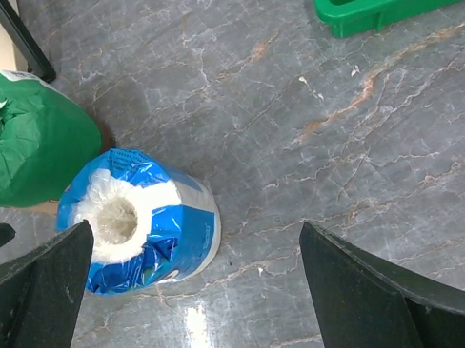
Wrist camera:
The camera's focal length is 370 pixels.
Q1. Quick one: lateral offset from the jaws to the green roll, in cm? Answer in a sentence.
A1. Relative to the jaws, the side-to-side position of the green roll is 14.3 centimetres to the left.

Q2. How far ahead of your fingertips is the green roll, counting only the way the gripper faces, in cm? Answer in a sentence.
A2. Depth-wise, along the approach, the green roll lies in front of the fingers by 14.3 centimetres.

